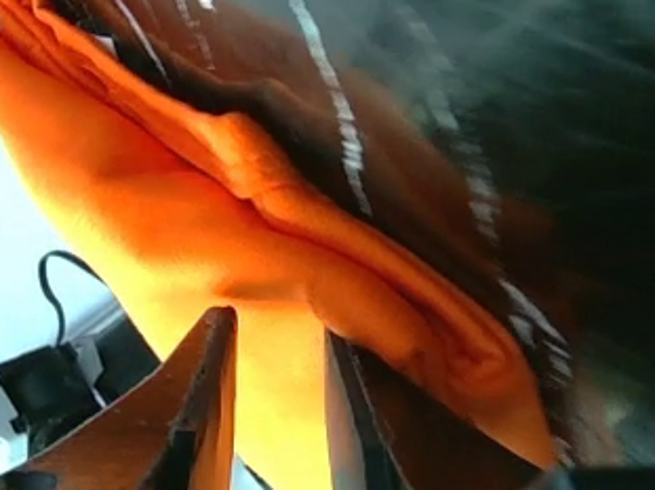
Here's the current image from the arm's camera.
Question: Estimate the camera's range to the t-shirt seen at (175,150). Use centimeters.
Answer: About 16.7 cm.

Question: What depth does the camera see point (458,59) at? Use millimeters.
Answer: Close to 79 mm.

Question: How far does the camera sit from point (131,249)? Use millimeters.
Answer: It's roughly 158 mm from the lens.

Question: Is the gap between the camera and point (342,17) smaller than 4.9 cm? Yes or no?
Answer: no

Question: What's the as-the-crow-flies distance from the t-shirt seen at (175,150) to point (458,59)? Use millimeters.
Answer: Roughly 98 mm.

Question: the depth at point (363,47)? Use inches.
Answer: The camera is 3.6 in from point (363,47).

